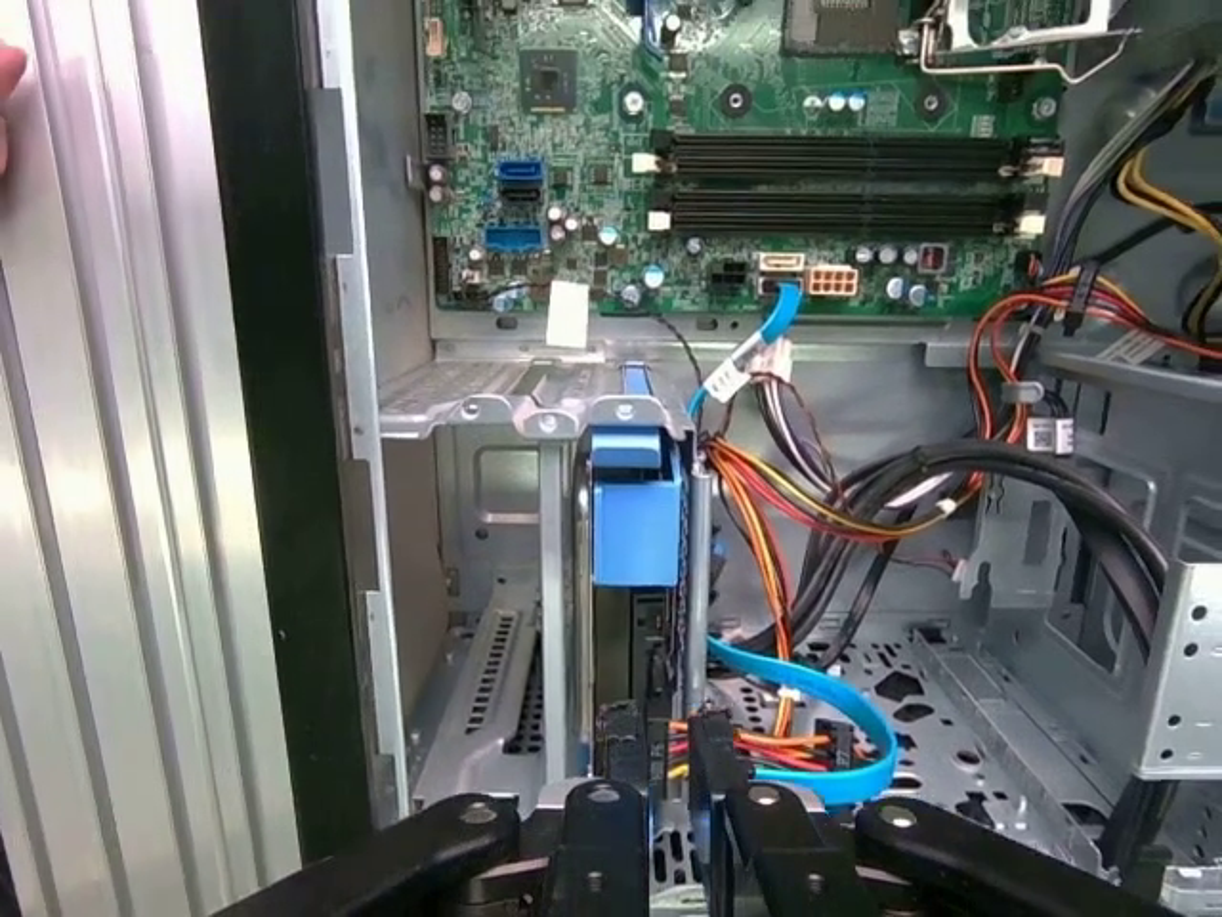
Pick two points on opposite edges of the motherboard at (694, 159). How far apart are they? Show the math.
Physical size ≈ 24.2 cm
Edge pixels: (426, 159), (1060, 159)
Apparent size = 1060 − 426 = 634 px
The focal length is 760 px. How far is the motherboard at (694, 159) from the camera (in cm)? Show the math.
Distance = focal length × physical size / apparent size = 760 × 24.2 / 634 = 29.0 cm
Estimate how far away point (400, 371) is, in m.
0.281
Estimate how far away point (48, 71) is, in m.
0.305
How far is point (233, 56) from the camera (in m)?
0.145
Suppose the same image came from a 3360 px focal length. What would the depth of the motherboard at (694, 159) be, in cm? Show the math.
Distance = focal length × physical size / apparent size = 3360 × 24.2 / 634 = 128.3 cm
